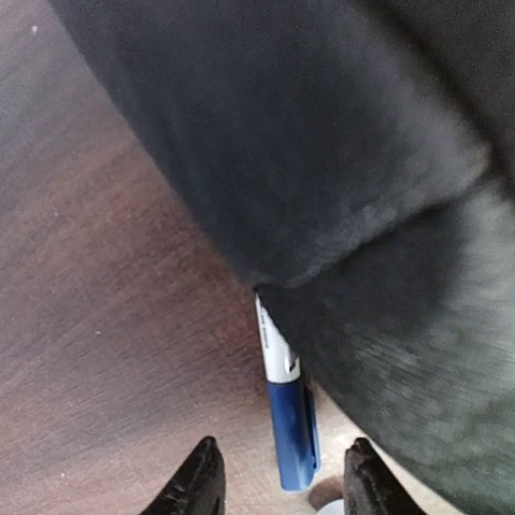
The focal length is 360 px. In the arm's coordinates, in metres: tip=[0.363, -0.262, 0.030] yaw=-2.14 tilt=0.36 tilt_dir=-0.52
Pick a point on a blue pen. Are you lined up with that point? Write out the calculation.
Blue pen: pixel (287, 412)
Spot straight below the gripper: (284, 435)
Offset right in the picture: about 0.001 m
Offset up in the picture: about 0.008 m
Picture right, in the arm's axes = (cos(yaw), sin(yaw)) = (cos(-2.14), sin(-2.14)) = (-0.539, -0.842)
Picture up, in the arm's axes = (-sin(yaw), cos(yaw)) = (0.842, -0.539)
Move = offset right * picture right + offset up * picture up = 0.001 * (-0.539, -0.842) + 0.008 * (0.842, -0.539) = (0.006, -0.005) m
Target = tip + move = (0.363, -0.262) + (0.006, -0.005) = (0.369, -0.267) m
Distance to move = sqrt(0.006^2 + (-0.005)^2) = 0.008 m
Lined up (within 0.02 m)? 0.008 < 0.02, so yes
